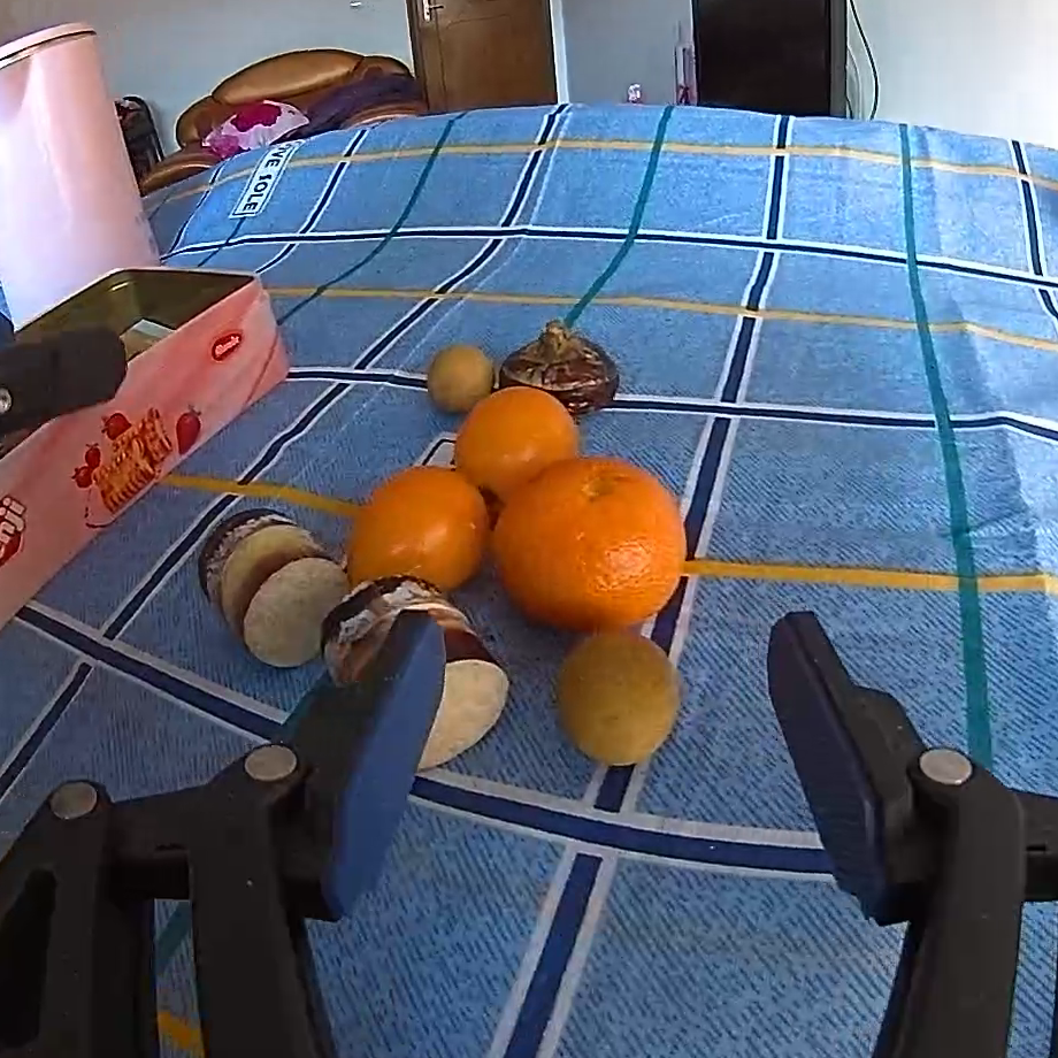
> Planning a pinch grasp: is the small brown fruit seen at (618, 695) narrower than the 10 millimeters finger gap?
no
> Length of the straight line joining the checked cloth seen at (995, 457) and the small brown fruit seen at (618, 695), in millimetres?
approximately 154 millimeters
